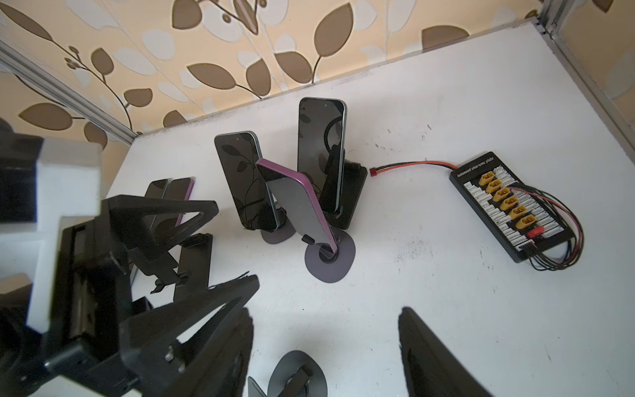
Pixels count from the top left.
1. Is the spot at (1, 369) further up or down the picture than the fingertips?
In the picture, the spot at (1, 369) appears further down.
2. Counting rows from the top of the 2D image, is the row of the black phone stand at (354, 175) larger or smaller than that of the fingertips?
The row number is smaller for the black phone stand at (354, 175).
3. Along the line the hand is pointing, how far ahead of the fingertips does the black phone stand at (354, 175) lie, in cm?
31.8 cm from the fingertips.
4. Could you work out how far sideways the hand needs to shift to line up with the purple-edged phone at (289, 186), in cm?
About 3.3 cm to the left, I think.
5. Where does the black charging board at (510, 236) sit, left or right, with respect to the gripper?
That's right.
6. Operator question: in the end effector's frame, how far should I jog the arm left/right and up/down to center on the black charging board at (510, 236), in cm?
Move the gripper 24.0 cm to the right and 8.6 cm down.
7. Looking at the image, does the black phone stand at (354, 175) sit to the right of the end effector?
Yes.
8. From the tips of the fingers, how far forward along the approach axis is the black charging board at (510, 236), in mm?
About 173 mm, forward only.
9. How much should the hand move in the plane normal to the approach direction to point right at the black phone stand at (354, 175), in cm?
To center the black phone stand at (354, 175) on the tool axis, the gripper moves 5.5 cm to the right and 6.7 cm down.
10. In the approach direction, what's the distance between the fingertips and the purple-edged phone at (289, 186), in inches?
About 5.3 in.
